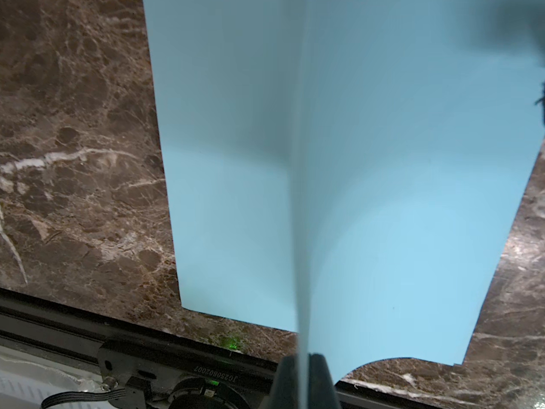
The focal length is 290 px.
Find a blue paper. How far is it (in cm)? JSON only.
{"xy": [348, 80], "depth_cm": 13.4}
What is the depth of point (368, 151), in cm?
14.3
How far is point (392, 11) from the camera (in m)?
0.121
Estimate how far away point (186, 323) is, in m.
0.214
